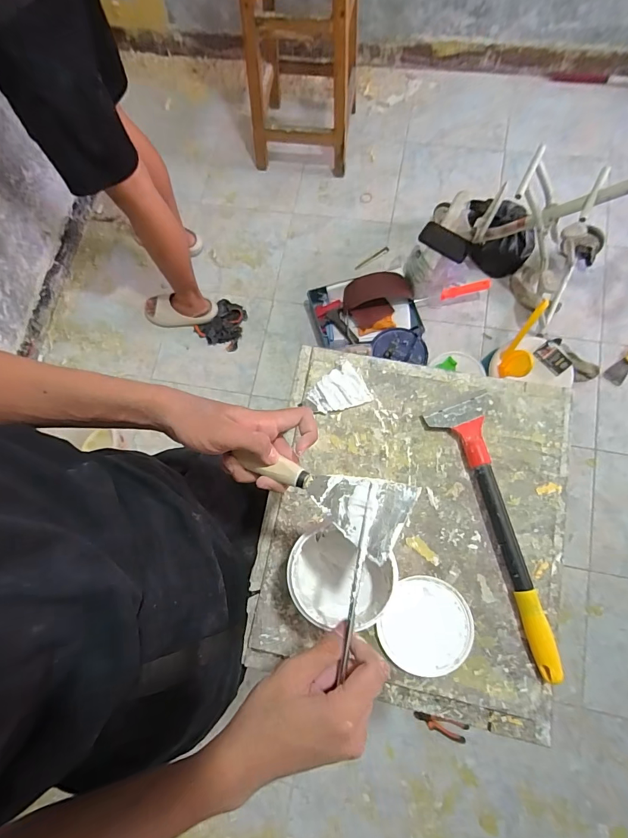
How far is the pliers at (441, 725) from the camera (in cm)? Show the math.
Edges: (413, 713), (469, 728)
Physical size across the view ≈ 17.1 cm
Size in pixels = √((469 - 413)² + (728 - 713)²) = 58 px
Focal length ≈ 390 px
Depth = focal length × physical size / size in pixels = 390 × 17.1 / 58 = 115.0 cm
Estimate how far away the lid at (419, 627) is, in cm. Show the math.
Edges: (426, 575), (426, 678)
Physical size across the view ≈ 12.5 cm
Size in pixels = 678 - 575 = 103 px
Depth = focal length × physical size / size in pixels = 390 × 12.5 / 103 = 47.3 cm
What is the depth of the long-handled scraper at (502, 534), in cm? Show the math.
Edges: (460, 402), (544, 682)
Physical size across the view ≈ 36.1 cm
Size in pixels = √((544 - 460)² + (682 - 402)²) = 292 px
Depth = focal length × physical size / size in pixels = 390 × 36.1 / 292 = 48.2 cm
